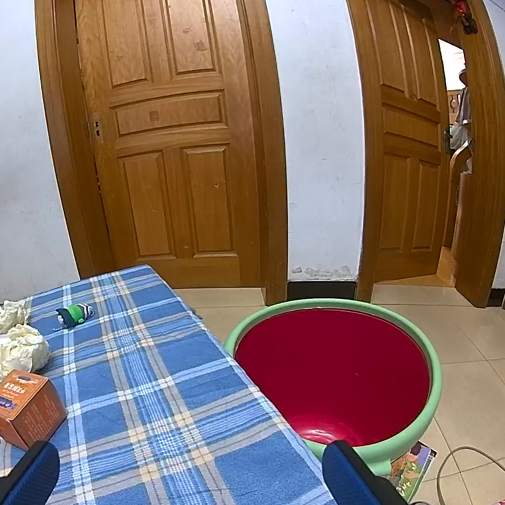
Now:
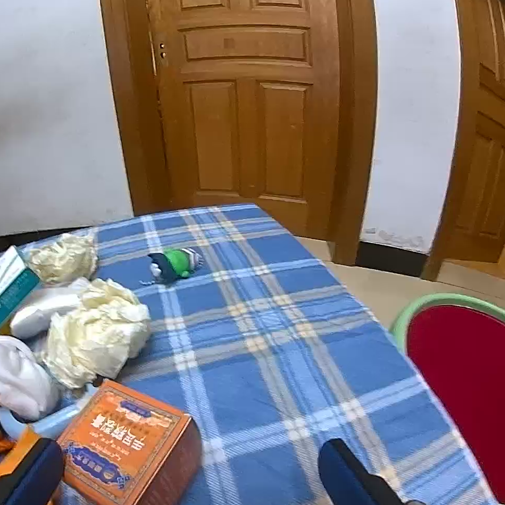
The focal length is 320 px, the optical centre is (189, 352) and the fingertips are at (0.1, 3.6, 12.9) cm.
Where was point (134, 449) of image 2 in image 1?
[20, 393]
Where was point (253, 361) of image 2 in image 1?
[107, 363]
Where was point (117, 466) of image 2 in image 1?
[12, 401]
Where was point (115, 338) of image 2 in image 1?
[24, 354]
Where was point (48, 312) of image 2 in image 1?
out of view
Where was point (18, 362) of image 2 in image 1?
out of view
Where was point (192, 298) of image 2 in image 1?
[83, 335]
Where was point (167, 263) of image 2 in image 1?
[68, 314]
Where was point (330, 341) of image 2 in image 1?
[162, 346]
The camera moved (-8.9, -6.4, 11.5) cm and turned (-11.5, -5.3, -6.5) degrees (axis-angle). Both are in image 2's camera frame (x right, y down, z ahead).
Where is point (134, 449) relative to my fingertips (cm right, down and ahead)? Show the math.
Same point in image 1: (20, 393)
Lens distortion: large, but it has little effect on this depth
With the camera's turn undone = (20, 393) rotated by (11.5, 5.3, 6.5) degrees = (56, 311)
Disparity in y = 311 - 449 = -138 px
Pixels from centre = 311 - 352 = -41 px
Depth = (focal length * move down - pixels from centre * move ahead) / disparity = (320 * (-6.4) - (-41) * 11.5) / (-138) = (-2048 - (-471.5)) / (-138) = -1576.5 / (-138) = 11.4 cm
Right of the camera = (x - centre x) * depth / focal length = (134 - 189) * 11.4 / 320 = -2.0 cm
Down from the camera = (y - centre y) * depth / focal length = (449 - 352) * 11.4 / 320 = 3.5 cm
Offset = (right, down, depth) - fingertips = (-2.0, 3.5, 11.4) - (0.1, 3.6, 12.9) = (-2.1, -0.1, -1.5) cm
Is that point where the fingertips would close? maybe
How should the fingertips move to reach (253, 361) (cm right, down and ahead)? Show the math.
Same point in image 1: (107, 363)
Lens distortion: small
With the camera's turn undone = (107, 363) rotated by (11.5, 5.3, 6.5) degrees = (140, 291)
Disparity in x = 140 - 253 = -113 px
Pixels from centre = 140 - 189 = -49 px
Depth = (focal length * move right - pixels from centre * move ahead) / disparity = (320 * (-8.9) - (-49) * 11.5) / (-113) = (-2848 - (-563.5)) / (-113) = -2284.5 / (-113) = 20.2 cm
Right of the camera = (x - centre x) * depth / focal length = (253 - 189) * 20.2 / 320 = 4.0 cm
Down from the camera = (y - centre y) * depth / focal length = (361 - 352) * 20.2 / 320 = 0.6 cm
Offset = (right, down, depth) - fingertips = (4.0, 0.6, 20.2) - (0.1, 3.6, 12.9) = (3.9, -3.0, 7.3) cm
Is that point where the fingertips would close? no
